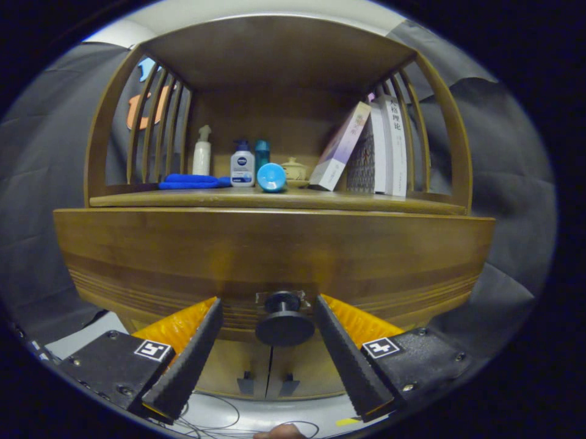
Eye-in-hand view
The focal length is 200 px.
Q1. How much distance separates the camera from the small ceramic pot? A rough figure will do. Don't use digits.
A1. seventeen inches

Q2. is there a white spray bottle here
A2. yes

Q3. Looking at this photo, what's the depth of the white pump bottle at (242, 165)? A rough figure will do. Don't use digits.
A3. eighteen inches

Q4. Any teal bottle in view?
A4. yes

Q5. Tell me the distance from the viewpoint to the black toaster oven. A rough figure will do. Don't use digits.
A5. not visible

